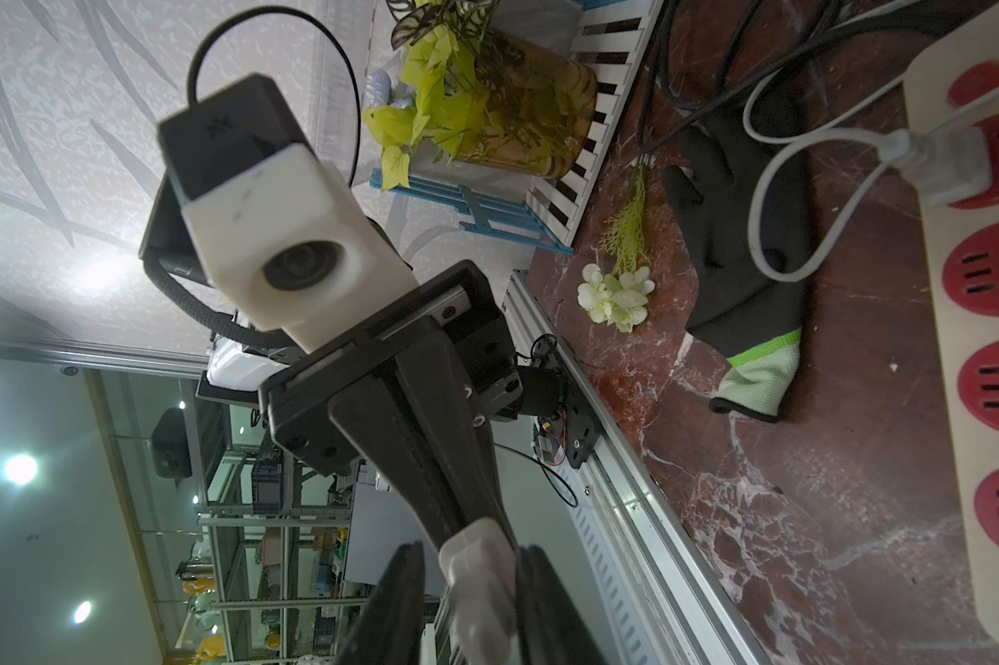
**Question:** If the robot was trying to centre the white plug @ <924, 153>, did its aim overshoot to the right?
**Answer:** no

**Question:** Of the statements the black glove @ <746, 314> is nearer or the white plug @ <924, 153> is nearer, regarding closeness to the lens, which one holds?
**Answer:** the white plug is nearer

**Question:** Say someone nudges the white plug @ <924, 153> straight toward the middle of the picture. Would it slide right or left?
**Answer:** left

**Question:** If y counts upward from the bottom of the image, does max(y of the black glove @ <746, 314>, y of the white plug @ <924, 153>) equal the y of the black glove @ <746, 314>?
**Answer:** no

